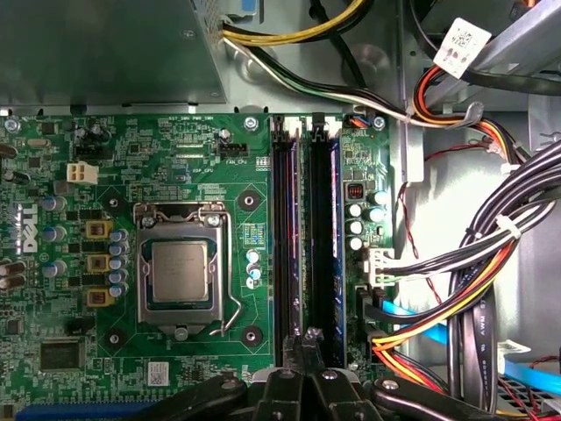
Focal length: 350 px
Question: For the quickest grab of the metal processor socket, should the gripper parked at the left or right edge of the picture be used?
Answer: Left.

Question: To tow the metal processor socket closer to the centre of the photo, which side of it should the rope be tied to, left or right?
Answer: Right.

